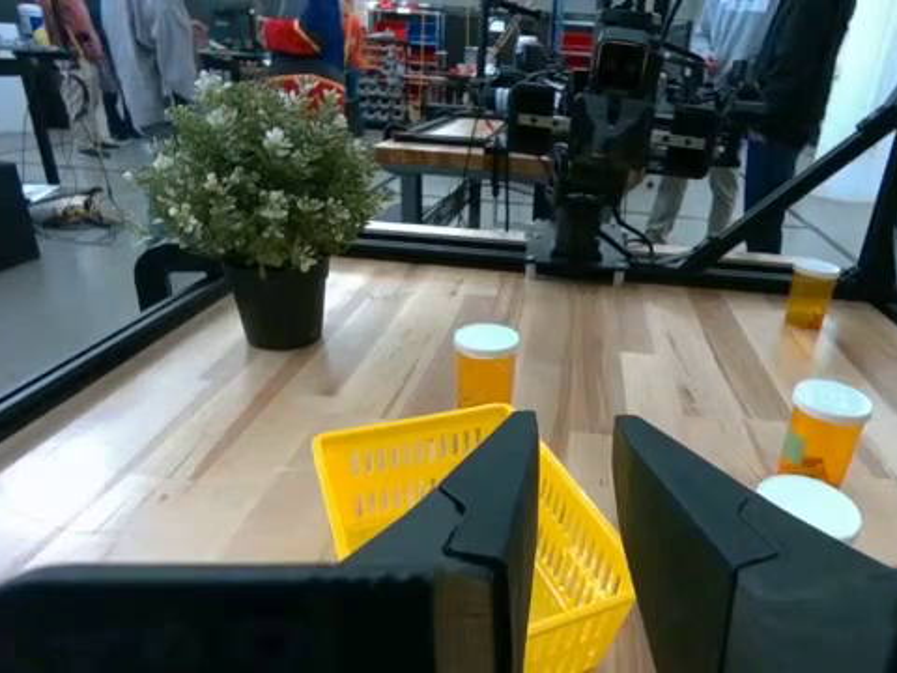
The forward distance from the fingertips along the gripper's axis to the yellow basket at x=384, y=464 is 186 mm.
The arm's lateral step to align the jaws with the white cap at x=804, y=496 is 116 mm right.
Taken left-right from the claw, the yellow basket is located 88 mm left.
